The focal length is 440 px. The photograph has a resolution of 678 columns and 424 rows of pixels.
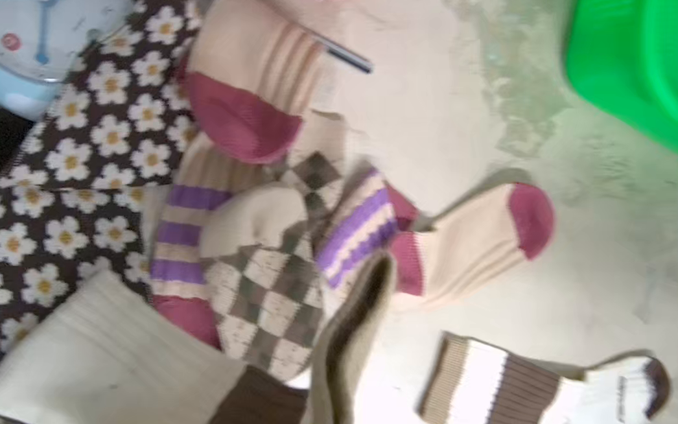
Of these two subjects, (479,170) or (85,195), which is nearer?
(85,195)

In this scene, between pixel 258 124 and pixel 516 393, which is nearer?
pixel 258 124

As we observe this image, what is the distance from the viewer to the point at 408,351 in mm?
329

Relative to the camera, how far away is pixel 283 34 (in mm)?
246

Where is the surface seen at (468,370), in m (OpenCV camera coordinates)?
(0.106, 0.122, 0.349)

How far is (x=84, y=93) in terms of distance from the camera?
21.0cm

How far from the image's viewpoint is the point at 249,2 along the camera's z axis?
0.818ft

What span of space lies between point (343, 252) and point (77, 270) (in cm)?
15.1

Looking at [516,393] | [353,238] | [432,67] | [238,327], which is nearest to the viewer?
[238,327]

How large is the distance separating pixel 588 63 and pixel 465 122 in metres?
0.119

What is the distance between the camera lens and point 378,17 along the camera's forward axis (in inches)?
12.39

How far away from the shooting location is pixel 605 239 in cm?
40.8

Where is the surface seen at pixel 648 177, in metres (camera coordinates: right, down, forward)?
(0.309, -0.031, 0.428)

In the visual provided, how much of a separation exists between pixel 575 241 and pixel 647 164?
0.119m

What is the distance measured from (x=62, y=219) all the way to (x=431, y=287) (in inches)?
9.54

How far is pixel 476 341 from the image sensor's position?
1.156 feet

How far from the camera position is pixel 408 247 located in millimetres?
306
